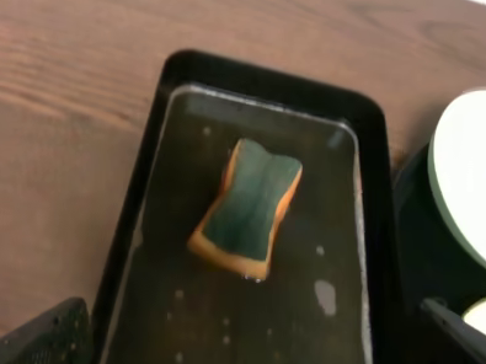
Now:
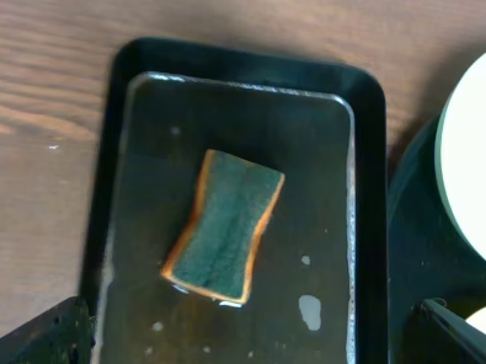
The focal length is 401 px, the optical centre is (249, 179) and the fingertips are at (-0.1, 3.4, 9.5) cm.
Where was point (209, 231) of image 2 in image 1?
[236, 203]
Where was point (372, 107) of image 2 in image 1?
[373, 126]
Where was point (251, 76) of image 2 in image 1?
[274, 97]
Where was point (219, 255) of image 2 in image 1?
[245, 224]
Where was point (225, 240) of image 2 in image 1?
[251, 212]
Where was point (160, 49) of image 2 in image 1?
[205, 61]
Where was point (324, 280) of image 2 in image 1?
[337, 270]
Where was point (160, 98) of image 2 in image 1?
[196, 106]
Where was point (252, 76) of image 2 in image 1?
[275, 97]
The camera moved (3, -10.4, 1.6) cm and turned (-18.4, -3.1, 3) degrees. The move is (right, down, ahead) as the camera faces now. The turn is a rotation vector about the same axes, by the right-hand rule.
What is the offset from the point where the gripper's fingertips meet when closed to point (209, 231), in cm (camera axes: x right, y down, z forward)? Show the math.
Same point in image 1: (236, 203)
Lens distortion: small
Corrected for the turn = (236, 203) rotated by (18.4, 3.1, -3) degrees = (256, 72)
Parallax in y = 72 - 231 = -159 px
Pixels from centre = 72 - 179 = -107 px
Depth = (focal length * move down - pixels from centre * move ahead) / parallax = (401 * (-10.4) - (-107) * 1.6) / (-159) = (-4170.4 - (-171.2)) / (-159) = -3999.2 / (-159) = 25.2 cm
Right of the camera = (x - centre x) * depth / focal length = (209 - 249) * 25.2 / 401 = -2.5 cm
Down from the camera = (y - centre y) * depth / focal length = (231 - 179) * 25.2 / 401 = 3.3 cm
Offset = (right, down, depth) - fingertips = (-2.5, 3.3, 25.2) - (-0.1, 3.4, 9.5) = (-2.4, -0.1, 15.7) cm
Between the fingers? no
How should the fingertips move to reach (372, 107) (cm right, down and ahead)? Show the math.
Same point in image 1: (373, 126)
Lens distortion: small
Corrected for the turn = (373, 126) rotated by (18.4, 3.1, -3) degrees = (405, -27)
Parallax in y = -27 - 107 = -134 px
Pixels from centre = -27 - 179 = -206 px
Depth = (focal length * move down - pixels from centre * move ahead) / parallax = (401 * (-10.4) - (-206) * 1.6) / (-134) = (-4170.4 - (-329.6)) / (-134) = -3840.8 / (-134) = 28.7 cm
Right of the camera = (x - centre x) * depth / focal length = (372 - 249) * 28.7 / 401 = 8.8 cm
Down from the camera = (y - centre y) * depth / focal length = (107 - 179) * 28.7 / 401 = -5.2 cm
Offset = (right, down, depth) - fingertips = (8.8, -5.2, 28.7) - (-0.1, 3.4, 9.5) = (8.9, -8.6, 19.2) cm
Between the fingers? no
